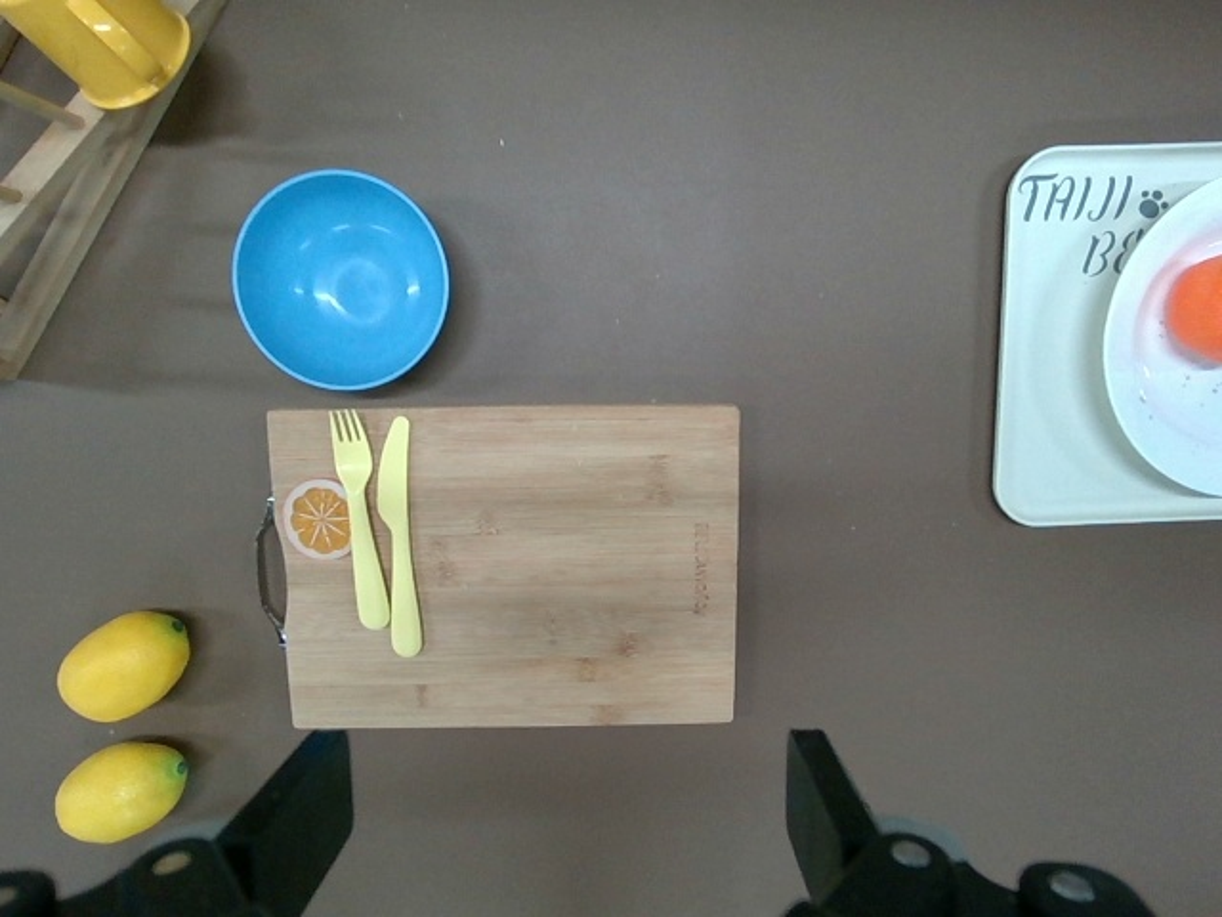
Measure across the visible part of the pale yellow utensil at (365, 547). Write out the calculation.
True size ≈ 15.5 cm
Opposite edges: (346, 411), (377, 627)
Size in pixels = sqrt((377 - 346)^2 + (627 - 411)^2) = 218 px
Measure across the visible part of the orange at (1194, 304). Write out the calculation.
True size ≈ 6.0 cm
Opposite edges: (1194, 266), (1194, 354)
Size in pixels = 354 - 266 = 88 px
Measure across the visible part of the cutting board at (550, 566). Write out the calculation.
True size ≈ 32.3 cm
Opposite edges: (285, 568), (736, 565)
Size in pixels = sqrt((736 - 285)^2 + (568 - 565)^2) = 451 px
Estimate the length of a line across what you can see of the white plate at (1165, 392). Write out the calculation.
True size ≈ 17.8 cm
Opposite edges: (1162, 218), (1162, 470)
Size in pixels = 470 - 218 = 252 px
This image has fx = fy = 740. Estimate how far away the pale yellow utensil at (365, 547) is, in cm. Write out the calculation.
Distance from the camera = focal length * true size / size in pixels = 740 * 15.5 / 218 = 52.6 cm
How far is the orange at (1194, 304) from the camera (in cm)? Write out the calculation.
Distance from the camera = focal length * true size / size in pixels = 740 * 6.0 / 88 = 50.5 cm
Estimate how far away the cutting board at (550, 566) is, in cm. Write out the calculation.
Distance from the camera = focal length * true size / size in pixels = 740 * 32.3 / 451 = 53.0 cm
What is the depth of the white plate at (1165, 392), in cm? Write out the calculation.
Distance from the camera = focal length * true size / size in pixels = 740 * 17.8 / 252 = 52.3 cm
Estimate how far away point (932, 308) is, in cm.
52.1
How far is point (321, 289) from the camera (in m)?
0.498
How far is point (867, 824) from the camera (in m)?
0.116
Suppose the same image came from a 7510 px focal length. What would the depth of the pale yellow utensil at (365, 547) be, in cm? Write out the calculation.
Distance from the camera = focal length * true size / size in pixels = 7510 * 15.5 / 218 = 534.0 cm
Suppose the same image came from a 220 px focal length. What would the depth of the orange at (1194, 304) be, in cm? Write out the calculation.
Distance from the camera = focal length * true size / size in pixels = 220 * 6.0 / 88 = 15.0 cm
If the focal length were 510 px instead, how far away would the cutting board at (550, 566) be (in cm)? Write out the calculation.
Distance from the camera = focal length * true size / size in pixels = 510 * 32.3 / 451 = 36.5 cm
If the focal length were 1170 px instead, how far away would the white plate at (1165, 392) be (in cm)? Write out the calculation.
Distance from the camera = focal length * true size / size in pixels = 1170 * 17.8 / 252 = 82.6 cm
